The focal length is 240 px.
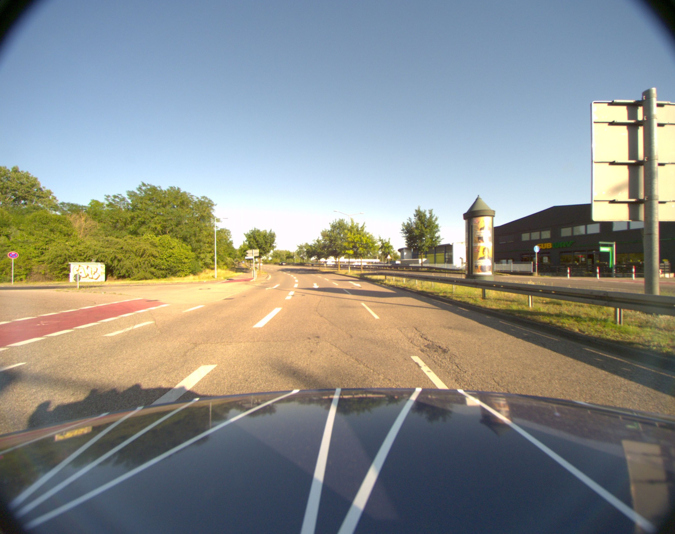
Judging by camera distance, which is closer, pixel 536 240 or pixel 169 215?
pixel 536 240

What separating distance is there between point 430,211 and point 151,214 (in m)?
42.8

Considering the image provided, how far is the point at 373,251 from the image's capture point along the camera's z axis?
107 feet

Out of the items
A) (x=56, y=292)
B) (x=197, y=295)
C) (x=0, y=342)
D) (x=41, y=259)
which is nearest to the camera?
(x=0, y=342)

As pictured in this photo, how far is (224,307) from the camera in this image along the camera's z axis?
34.1ft

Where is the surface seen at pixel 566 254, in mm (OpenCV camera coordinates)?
(27347, -1805, 28515)

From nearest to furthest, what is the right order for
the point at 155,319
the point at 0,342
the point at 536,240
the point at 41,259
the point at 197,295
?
the point at 0,342
the point at 155,319
the point at 197,295
the point at 41,259
the point at 536,240

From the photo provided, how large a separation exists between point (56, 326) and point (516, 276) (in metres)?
29.8

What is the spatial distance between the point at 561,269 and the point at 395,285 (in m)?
23.4

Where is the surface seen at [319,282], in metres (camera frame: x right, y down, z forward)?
(-1.84, 1.24, 23.17)

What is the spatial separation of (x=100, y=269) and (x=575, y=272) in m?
51.0

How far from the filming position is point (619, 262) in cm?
2483

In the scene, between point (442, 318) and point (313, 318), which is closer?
point (442, 318)

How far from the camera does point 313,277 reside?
31274mm

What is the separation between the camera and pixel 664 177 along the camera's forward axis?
600 cm

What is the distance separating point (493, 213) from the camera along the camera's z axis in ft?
45.3

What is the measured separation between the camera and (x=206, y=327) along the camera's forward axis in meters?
6.88

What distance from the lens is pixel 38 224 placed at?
28.7 m

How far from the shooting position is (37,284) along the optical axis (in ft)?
74.1

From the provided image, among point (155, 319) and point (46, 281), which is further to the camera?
point (46, 281)

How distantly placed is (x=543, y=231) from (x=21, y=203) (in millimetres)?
101602

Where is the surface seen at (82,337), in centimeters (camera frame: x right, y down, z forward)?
(-653, 173, 603)

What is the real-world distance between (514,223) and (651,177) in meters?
33.6
